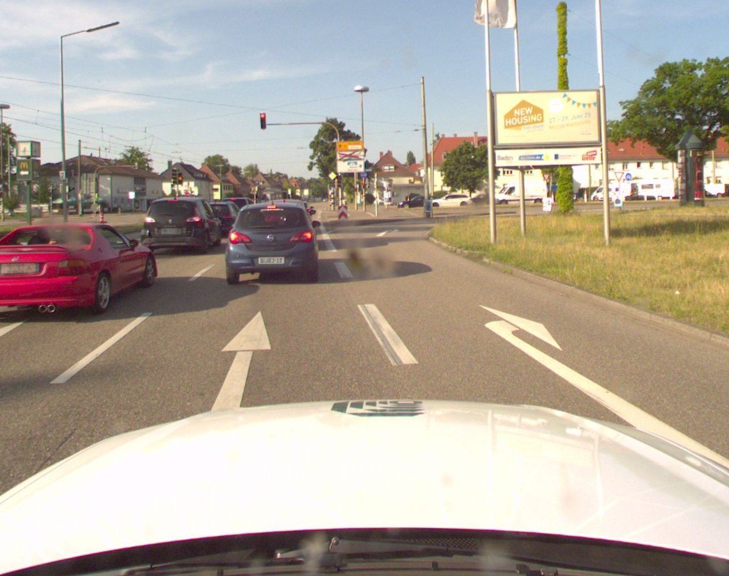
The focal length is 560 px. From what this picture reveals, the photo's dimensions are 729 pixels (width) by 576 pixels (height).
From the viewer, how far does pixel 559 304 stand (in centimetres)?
818

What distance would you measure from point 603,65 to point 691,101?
41114mm

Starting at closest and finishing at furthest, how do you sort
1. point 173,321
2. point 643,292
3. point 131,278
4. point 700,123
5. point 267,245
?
point 173,321, point 643,292, point 131,278, point 267,245, point 700,123

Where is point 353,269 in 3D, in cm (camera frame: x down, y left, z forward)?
(-43, 24, 1217)

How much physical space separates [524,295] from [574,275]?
1491mm

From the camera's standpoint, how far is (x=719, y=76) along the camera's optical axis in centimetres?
4629

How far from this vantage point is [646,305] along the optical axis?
7.44 metres

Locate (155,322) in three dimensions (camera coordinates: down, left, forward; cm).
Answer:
(40, 261, 717)

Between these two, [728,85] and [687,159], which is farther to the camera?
[728,85]

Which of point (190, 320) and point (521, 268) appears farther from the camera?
point (521, 268)

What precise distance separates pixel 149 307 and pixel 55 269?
57.6 inches

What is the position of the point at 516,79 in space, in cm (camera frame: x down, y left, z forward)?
(-681, -506, 1756)

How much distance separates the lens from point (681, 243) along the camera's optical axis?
51.4 feet

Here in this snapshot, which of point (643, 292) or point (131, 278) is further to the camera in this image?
point (131, 278)

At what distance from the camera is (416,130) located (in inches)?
1497

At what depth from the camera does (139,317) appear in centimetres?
749

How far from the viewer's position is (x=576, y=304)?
320 inches

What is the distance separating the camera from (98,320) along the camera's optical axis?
7.40 meters

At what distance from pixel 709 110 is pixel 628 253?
4814 centimetres

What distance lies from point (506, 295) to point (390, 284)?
209cm

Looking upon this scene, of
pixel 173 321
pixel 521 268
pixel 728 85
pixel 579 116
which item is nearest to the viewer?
pixel 173 321

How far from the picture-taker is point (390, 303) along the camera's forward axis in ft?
27.3

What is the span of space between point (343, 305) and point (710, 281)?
6170 millimetres
